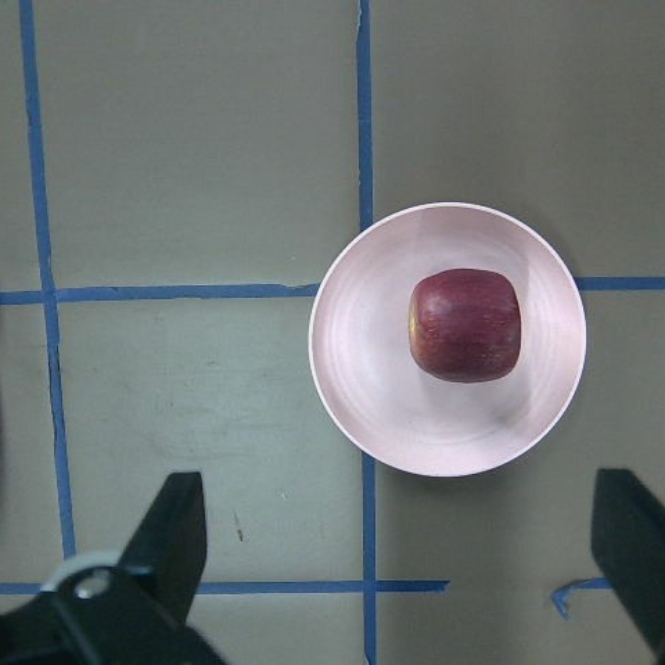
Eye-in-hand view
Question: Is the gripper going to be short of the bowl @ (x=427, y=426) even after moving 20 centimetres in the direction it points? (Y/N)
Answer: Y

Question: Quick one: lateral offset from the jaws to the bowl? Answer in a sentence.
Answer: The lateral move that lines the hand up with the bowl is 3.9 centimetres right.

